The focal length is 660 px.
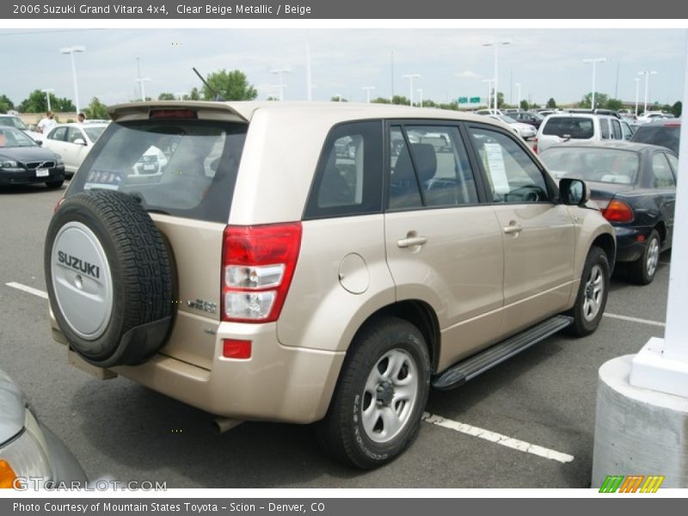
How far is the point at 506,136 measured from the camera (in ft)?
15.2

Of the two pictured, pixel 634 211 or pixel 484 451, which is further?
pixel 634 211

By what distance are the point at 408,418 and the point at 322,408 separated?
0.67 metres

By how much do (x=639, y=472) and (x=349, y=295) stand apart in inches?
59.6

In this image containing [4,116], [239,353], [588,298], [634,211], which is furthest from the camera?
[4,116]

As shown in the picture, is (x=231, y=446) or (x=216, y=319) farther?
(x=231, y=446)

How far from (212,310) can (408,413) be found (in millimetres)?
1284

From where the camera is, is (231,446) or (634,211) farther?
(634,211)

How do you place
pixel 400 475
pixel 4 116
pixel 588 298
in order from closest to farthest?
1. pixel 400 475
2. pixel 588 298
3. pixel 4 116

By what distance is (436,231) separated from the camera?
12.0ft

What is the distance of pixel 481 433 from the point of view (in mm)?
3875

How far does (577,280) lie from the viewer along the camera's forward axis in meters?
5.16

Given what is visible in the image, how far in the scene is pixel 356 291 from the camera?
10.3 feet

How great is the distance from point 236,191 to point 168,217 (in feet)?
1.53

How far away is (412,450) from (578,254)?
2.33 meters

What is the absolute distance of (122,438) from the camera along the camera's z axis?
3771 mm

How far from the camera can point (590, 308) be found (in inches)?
222

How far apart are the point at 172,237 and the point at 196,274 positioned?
0.80 feet

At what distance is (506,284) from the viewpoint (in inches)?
167

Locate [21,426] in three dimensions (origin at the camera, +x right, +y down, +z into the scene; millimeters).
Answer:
(-1142, 594, 2326)

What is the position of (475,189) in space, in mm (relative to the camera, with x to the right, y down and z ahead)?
(821, -428, 4117)

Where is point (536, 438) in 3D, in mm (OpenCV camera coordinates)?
(1119, 1049, 3830)

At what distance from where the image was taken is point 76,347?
3248 millimetres
